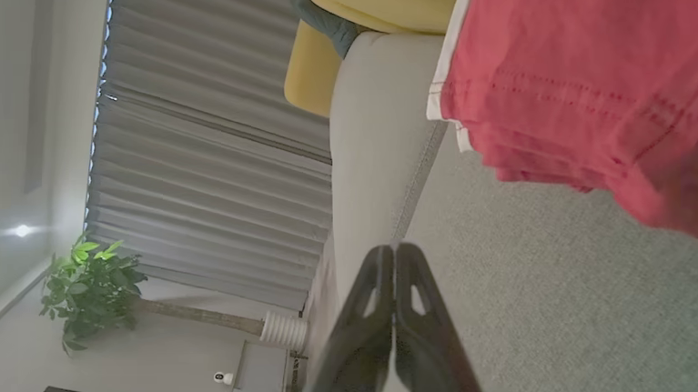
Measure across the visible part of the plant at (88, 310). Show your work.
Actual size ~ 71.8 cm
Edges: (79, 349), (103, 250)
Size in the image = sqrt((103 - 79)**2 + (349 - 250)**2) = 102 px
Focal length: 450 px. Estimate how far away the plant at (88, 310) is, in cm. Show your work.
Distance = focal length * actual size / size in the image = 450 * 71.8 / 102 = 316.8 cm
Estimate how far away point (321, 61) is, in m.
2.73
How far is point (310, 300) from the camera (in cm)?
403.2
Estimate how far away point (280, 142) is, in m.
3.81
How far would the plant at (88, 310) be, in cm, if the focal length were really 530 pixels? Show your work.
Distance = focal length * actual size / size in the image = 530 * 71.8 / 102 = 373.1 cm
